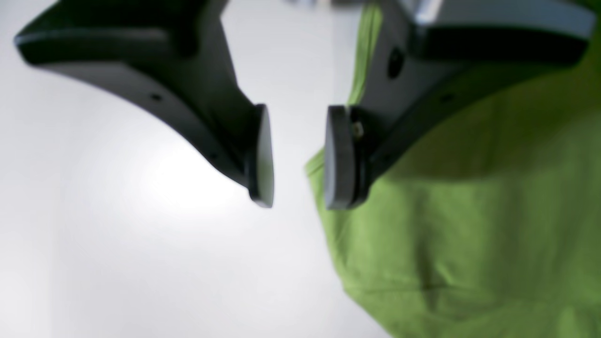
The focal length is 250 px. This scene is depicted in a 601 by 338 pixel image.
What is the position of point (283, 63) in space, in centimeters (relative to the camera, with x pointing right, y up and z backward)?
(-1.3, 7.9, -18.5)

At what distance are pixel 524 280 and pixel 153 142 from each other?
28.4 centimetres

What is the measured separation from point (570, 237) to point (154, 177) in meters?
0.297

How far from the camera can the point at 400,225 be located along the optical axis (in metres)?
0.167

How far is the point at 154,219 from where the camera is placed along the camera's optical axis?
8.57 inches

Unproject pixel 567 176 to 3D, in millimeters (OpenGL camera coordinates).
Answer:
(157, -4, -147)

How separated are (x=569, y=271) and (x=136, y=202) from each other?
0.317 m

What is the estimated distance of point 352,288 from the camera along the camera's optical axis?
6.98 inches

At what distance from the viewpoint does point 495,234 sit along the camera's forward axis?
0.513 ft

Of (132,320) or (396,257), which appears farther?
(132,320)

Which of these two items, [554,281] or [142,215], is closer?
[554,281]

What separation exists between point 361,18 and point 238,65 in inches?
3.70

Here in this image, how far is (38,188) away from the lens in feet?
0.805

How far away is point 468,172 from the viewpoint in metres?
0.158

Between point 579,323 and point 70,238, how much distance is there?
1.334 ft

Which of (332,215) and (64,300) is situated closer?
(332,215)

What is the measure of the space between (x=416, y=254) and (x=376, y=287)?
0.035 metres

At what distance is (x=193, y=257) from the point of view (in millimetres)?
211

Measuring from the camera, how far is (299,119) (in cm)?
18.5

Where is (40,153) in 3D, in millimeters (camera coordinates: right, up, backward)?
(-252, 16, -243)

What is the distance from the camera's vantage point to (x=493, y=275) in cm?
15.8
